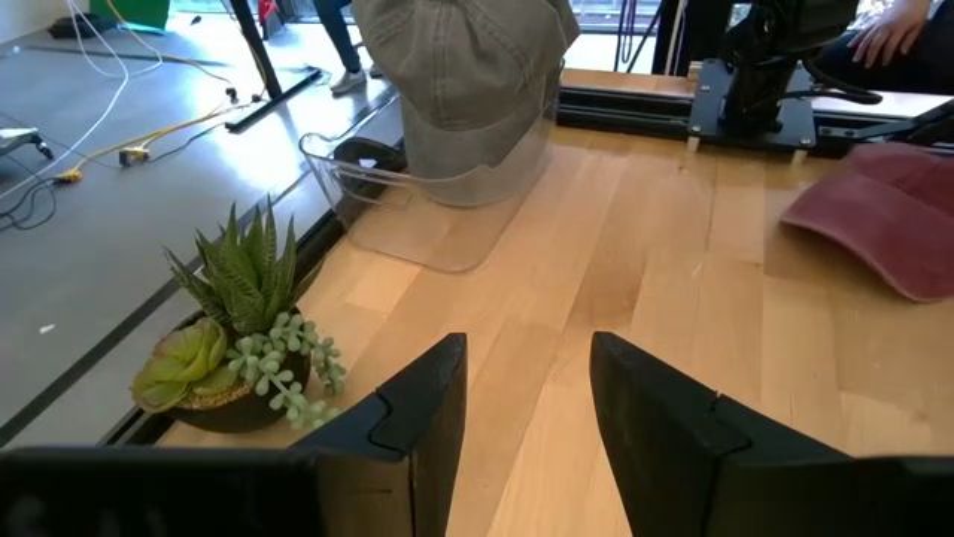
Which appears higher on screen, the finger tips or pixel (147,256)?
Pixel (147,256)

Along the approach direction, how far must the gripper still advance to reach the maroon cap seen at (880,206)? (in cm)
28.1 cm

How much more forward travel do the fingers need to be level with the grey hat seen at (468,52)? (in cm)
37.8 cm

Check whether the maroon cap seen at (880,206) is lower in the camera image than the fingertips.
No

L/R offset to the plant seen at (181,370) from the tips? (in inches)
Left by 7.5 in

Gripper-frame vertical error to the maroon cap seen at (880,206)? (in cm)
Down by 2.5 cm

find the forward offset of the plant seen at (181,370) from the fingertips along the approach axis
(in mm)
154 mm

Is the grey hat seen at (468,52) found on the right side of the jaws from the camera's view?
No

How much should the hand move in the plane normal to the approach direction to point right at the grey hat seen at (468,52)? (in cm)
Left by 2.3 cm, up by 9.3 cm

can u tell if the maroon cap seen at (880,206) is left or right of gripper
Right

